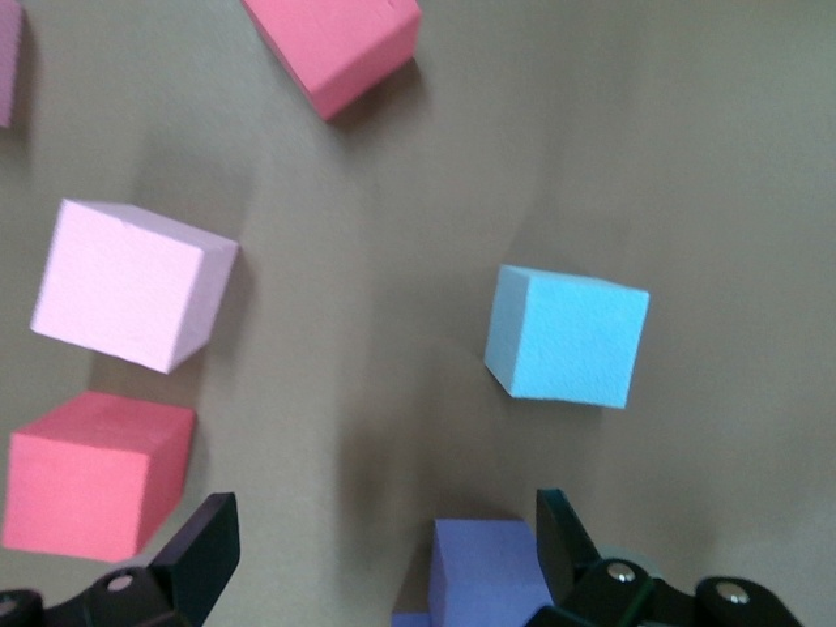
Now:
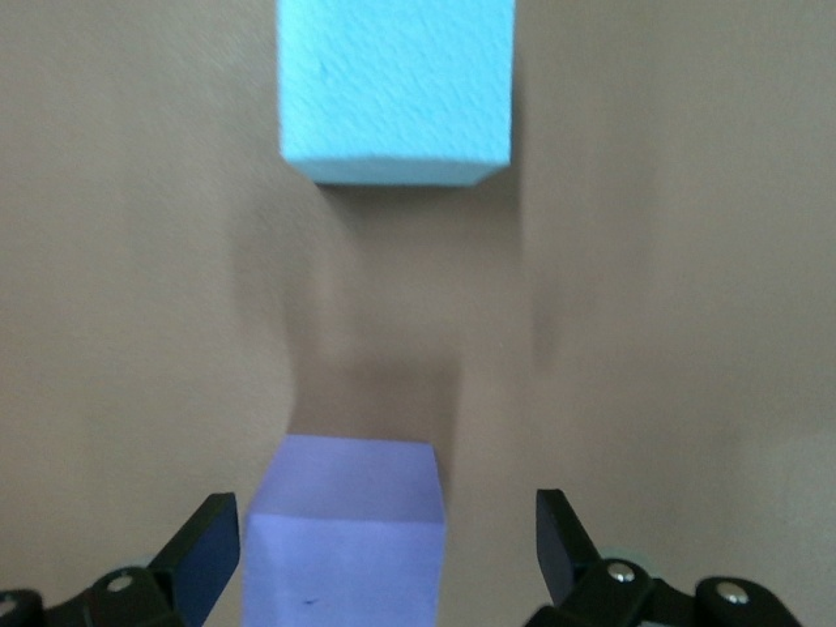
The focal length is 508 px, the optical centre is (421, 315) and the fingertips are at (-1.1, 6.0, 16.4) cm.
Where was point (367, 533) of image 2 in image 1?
[517, 593]
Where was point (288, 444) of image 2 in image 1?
[440, 526]
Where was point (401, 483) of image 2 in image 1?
[520, 555]
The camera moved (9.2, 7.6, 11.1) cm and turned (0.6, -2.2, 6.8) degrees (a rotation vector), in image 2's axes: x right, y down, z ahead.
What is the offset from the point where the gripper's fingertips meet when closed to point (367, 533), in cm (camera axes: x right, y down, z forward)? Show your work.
Same point in image 1: (517, 593)
Lens distortion: small
With the camera's turn undone = (517, 593) rotated by (-0.6, 2.2, -6.8) degrees = (571, 588)
Shift in x = 571 − 367 = 204 px
Pixels from centre = 571 − 421 = 150 px
Depth = (focal length × move right − pixels from centre × move ahead) / shift = (508 × 9.2 − 150 × 11.1) / 204 = (4673.6 − 1665) / 204 = 3008.6 / 204 = 14.7 cm
Right of the camera = (x − centre x) × depth / focal length = (367 − 421) × 14.7 / 508 = -1.6 cm
Down from the camera = (y − centre y) × depth / focal length = (533 − 315) × 14.7 / 508 = 6.3 cm
Offset = (right, down, depth) − fingertips = (-1.6, 6.3, 14.7) − (-1.1, 6.0, 16.4) = (-0.5, 0.3, -1.7) cm
Between the fingers? yes
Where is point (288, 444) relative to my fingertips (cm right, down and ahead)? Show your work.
Same point in image 1: (440, 526)
Lens distortion: small
With the camera's turn undone = (440, 526) rotated by (-0.6, 2.2, -6.8) degrees = (485, 528)
Shift in x = 485 − 288 = 197 px
Pixels from centre = 485 − 421 = 64 px
Depth = (focal length × move right − pixels from centre × move ahead) / shift = (508 × 9.2 − 64 × 11.1) / 197 = (4673.6 − 710.4) / 197 = 3963.2 / 197 = 20.1 cm
Right of the camera = (x − centre x) × depth / focal length = (288 − 421) × 20.1 / 508 = -5.3 cm
Down from the camera = (y − centre y) × depth / focal length = (444 − 315) × 20.1 / 508 = 5.1 cm
Offset = (right, down, depth) − fingertips = (-5.3, 5.1, 20.1) − (-1.1, 6.0, 16.4) = (-4.2, -0.9, 3.7) cm
Between the fingers? no
